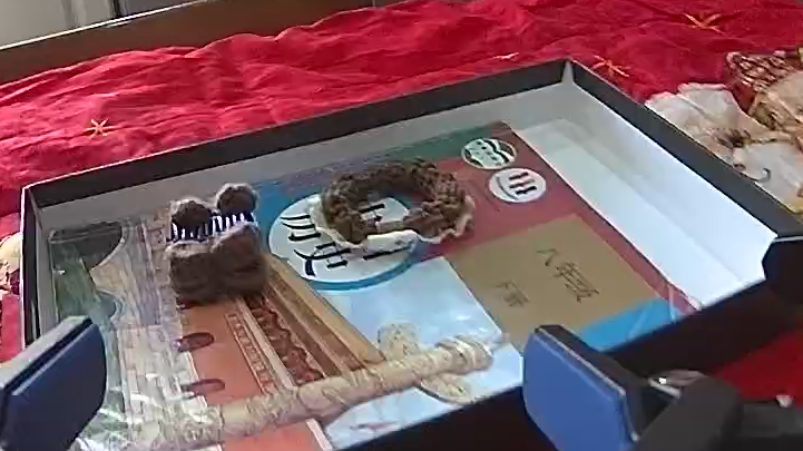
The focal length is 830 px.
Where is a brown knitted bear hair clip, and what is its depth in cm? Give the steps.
Location: (217, 261)
Endpoints: (166, 251), (260, 237)
Size in pixels = √((260 − 166)² + (251 − 237)²) = 95 px
True size ≈ 4.2 cm
Depth = focal length × true size ÷ size in pixels = 830 × 4.2 ÷ 95 = 36.7 cm
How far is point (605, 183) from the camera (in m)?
0.42
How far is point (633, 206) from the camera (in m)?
0.40
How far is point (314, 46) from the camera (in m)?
0.60
